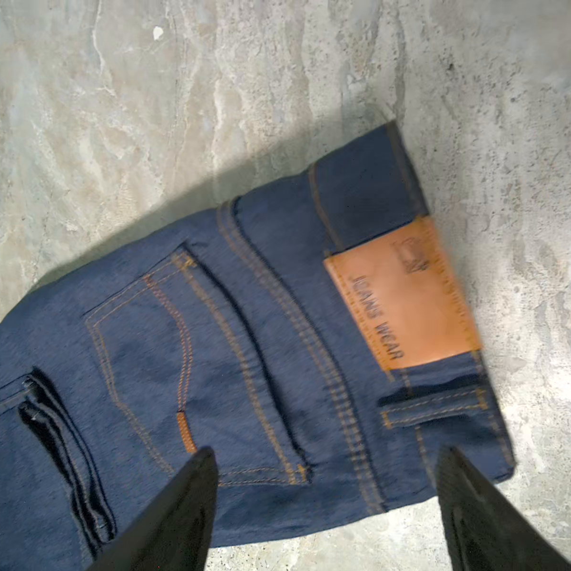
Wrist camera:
Is the trousers seen at <194, 341> more than 100 mm distant from the gripper fingertips along a straight line?
Yes.

moving the gripper 100 mm forward: do the fingertips end up past the orange-brown tag seen at <394, 278>?
Yes.

The trousers seen at <194, 341> doesn't move. Which way, right or left, does the orange-brown tag seen at <394, 278> need to travel in the image to reach it?
left

robot gripper, reach the orange-brown tag seen at <394, 278>: which vertical image direction?
up

